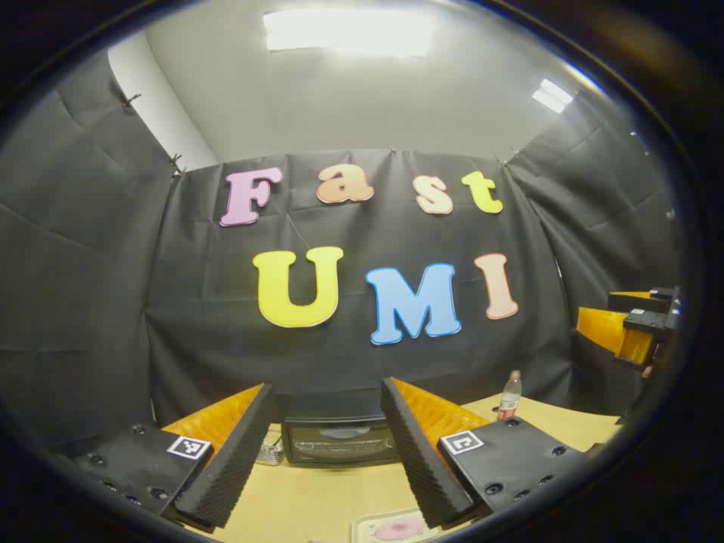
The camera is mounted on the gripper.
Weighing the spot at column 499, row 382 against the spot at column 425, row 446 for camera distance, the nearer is the spot at column 425, row 446.
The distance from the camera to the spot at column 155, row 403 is 615 millimetres.
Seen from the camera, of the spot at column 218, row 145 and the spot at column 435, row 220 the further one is the spot at column 218, row 145.
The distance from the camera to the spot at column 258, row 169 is 1124 millimetres.
